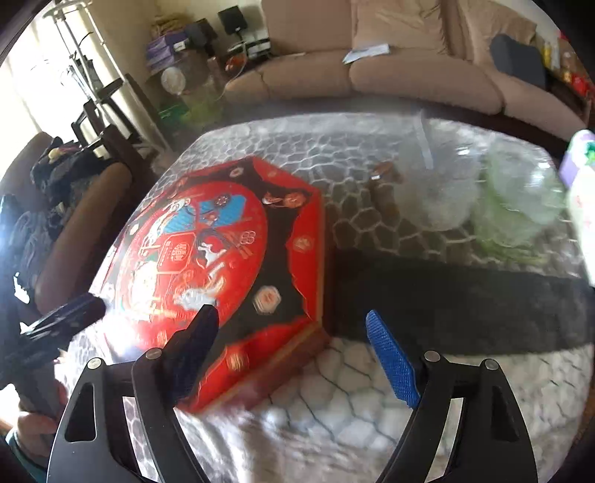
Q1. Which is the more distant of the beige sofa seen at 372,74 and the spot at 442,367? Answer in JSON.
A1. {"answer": "beige sofa seen at 372,74"}

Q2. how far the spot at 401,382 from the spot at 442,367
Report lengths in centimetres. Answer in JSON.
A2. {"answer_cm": 1.7}

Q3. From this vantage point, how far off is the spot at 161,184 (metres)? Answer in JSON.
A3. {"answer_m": 0.457}

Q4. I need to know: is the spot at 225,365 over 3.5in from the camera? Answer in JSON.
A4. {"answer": true}

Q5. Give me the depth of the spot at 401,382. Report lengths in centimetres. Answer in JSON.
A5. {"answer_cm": 6.9}

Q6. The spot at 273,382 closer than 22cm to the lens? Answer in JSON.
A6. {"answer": true}

